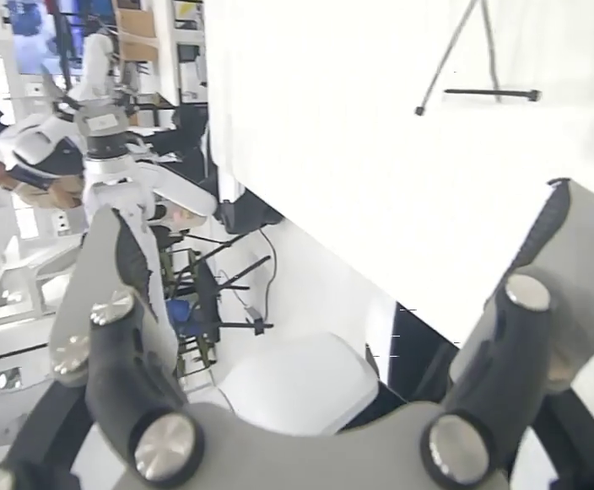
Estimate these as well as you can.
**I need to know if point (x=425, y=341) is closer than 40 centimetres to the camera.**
no

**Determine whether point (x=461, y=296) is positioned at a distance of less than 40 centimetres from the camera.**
yes

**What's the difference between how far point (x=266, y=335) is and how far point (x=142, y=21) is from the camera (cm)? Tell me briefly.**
Roughly 141 centimetres farther from the camera.

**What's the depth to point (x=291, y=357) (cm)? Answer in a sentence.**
I'd say 60 centimetres.

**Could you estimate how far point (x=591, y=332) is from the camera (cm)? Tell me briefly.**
Maybe 7 centimetres.

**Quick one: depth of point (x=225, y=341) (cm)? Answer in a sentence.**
Point (x=225, y=341) sits about 429 centimetres away.

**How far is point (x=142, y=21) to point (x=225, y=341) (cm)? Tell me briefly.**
approx 329 centimetres

